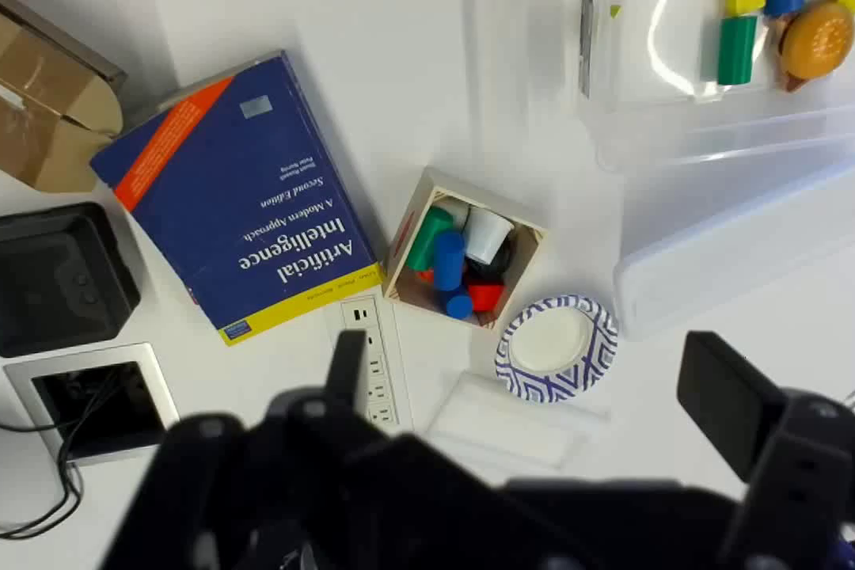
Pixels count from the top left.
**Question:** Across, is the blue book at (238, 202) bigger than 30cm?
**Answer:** No

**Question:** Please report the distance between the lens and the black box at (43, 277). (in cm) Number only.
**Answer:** 52.7

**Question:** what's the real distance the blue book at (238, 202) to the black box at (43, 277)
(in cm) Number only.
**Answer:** 18.7

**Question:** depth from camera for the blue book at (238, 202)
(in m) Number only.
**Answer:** 0.546

